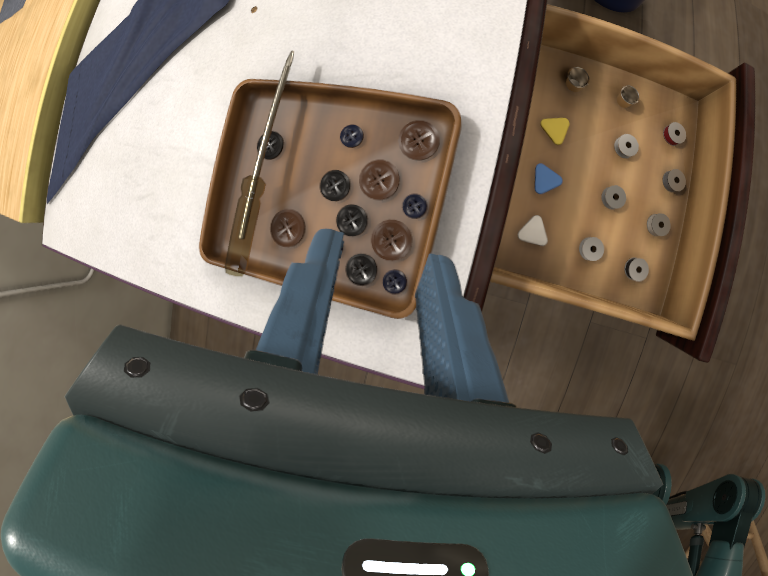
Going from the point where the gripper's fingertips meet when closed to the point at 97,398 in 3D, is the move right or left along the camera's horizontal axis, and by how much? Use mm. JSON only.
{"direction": "left", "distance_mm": 42}

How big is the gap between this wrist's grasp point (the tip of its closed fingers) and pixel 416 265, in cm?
8.5

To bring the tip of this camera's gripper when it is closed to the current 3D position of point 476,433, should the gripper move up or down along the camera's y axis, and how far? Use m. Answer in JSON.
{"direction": "down", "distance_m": 0.034}

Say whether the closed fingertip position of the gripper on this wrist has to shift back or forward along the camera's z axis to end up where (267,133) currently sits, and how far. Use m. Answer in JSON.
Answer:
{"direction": "forward", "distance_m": 0.072}

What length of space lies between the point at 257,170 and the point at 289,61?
75mm

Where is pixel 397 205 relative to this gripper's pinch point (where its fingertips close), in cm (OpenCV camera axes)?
(0.9, -4.1, 8.2)

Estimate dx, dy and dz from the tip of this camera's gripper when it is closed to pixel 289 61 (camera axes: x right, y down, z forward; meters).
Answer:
(-0.059, -0.136, 0.066)

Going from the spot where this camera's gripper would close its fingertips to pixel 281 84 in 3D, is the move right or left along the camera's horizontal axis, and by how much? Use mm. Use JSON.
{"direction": "left", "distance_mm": 63}

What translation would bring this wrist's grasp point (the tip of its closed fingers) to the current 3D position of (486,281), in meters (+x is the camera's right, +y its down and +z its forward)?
(0.063, 0.005, 0.079)

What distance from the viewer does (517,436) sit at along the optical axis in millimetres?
64

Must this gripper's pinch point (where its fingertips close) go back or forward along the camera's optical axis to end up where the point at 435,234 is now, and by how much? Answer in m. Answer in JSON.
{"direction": "forward", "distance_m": 0.070}

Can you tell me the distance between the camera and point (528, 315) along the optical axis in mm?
956

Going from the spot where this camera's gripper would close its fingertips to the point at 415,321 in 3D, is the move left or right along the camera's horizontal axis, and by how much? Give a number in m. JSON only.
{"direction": "right", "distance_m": 0.021}

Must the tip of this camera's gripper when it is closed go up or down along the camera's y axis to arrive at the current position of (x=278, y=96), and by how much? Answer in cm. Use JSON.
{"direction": "up", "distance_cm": 11.1}

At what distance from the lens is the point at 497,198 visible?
0.22m

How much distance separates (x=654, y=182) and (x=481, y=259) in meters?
0.21

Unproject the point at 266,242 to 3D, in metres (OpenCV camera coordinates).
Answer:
(-0.079, -0.031, 0.256)

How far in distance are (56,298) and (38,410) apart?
0.982 feet

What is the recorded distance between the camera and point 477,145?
22.3 centimetres

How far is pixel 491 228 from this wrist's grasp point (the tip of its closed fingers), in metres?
0.10
